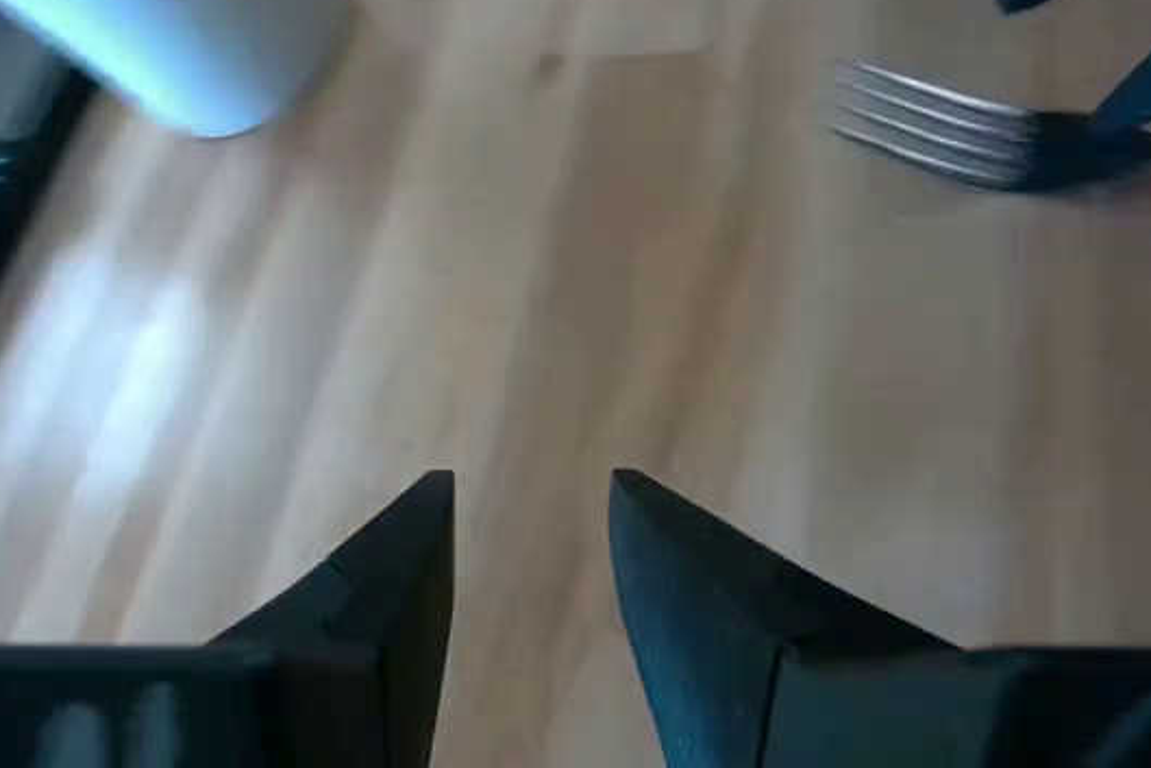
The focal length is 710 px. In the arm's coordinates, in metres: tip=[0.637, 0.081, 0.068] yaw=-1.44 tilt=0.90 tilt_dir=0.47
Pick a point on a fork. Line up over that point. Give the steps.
Fork: pixel (999, 146)
Spot straight below the gripper: (628, 586)
Error right in the picture ~ 0.100 m
Error up in the picture ~ 0.095 m
Picture right, in the arm's axes = (cos(yaw), sin(yaw)) = (cos(-1.44), sin(-1.44)) = (0.130, -0.991)
Picture up, in the arm's axes = (-sin(yaw), cos(yaw)) = (0.991, 0.130)
Move = error right * picture right + error up * picture up = 0.100 * (0.130, -0.991) + 0.095 * (0.991, 0.130) = (0.107, -0.087) m
New position = tip + move = (0.637, 0.081) + (0.107, -0.087) = (0.744, -0.006) m
Length of the move = sqrt(0.107**2 + (-0.087)**2) = 0.138 m
Lined up to begin with (within 0.02 m)? 0.138 >= 0.02, so no
